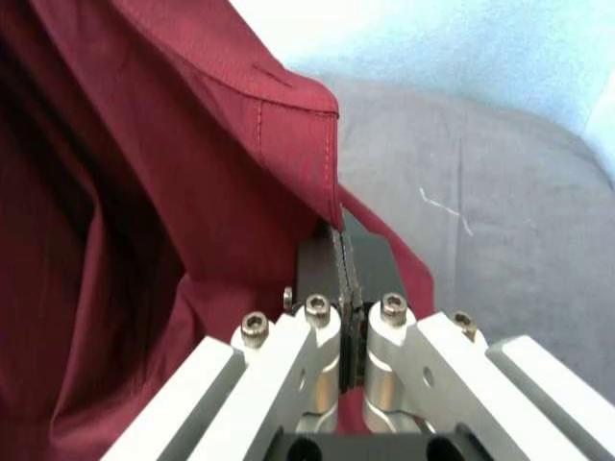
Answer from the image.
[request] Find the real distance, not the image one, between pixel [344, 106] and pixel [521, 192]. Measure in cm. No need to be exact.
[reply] 25 centimeters.
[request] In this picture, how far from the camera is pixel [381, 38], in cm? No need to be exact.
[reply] 47 centimeters.
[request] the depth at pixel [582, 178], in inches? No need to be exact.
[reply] 15 inches.
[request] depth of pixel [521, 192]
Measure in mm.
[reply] 378 millimeters.
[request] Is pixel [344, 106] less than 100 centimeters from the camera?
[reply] Yes.
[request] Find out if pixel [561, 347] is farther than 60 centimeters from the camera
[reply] No.
